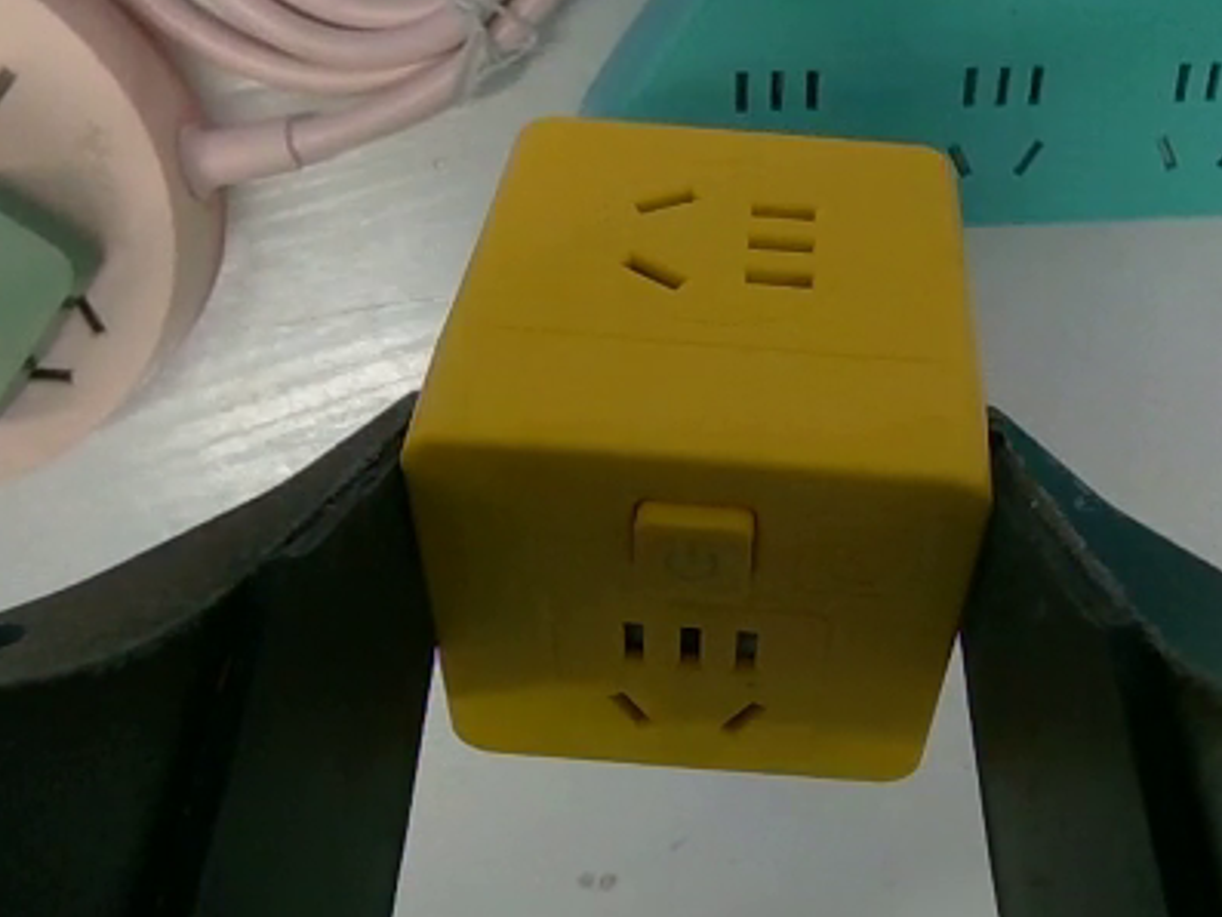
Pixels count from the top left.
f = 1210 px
How wide does the yellow cube socket near (694,453) measure? Don't use digits.
Two inches.

Could you tell me how long the yellow cube socket near (694,453) is in the real world? Don't use digits.
Three inches.

